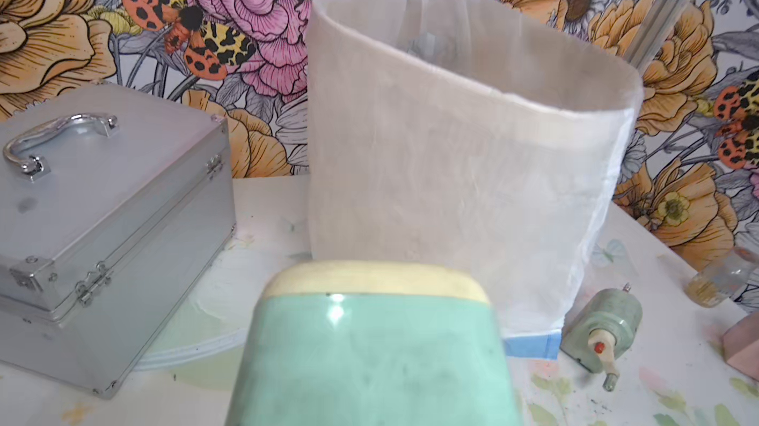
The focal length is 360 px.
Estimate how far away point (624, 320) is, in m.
0.42
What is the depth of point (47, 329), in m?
0.27
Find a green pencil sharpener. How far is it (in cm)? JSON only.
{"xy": [598, 337], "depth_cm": 42.0}
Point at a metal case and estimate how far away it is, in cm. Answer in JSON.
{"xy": [47, 235], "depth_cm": 25.5}
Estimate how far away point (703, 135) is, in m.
0.69
